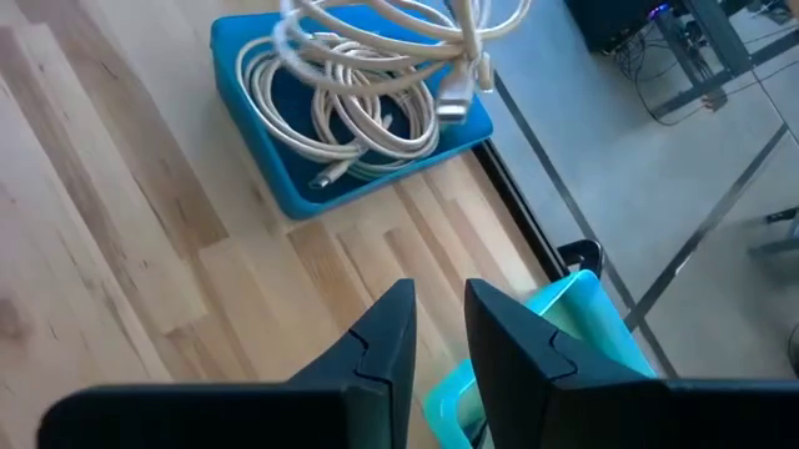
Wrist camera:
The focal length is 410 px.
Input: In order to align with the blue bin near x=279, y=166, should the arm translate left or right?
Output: Left
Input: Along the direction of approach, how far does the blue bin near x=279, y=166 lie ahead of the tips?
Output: 0.233m
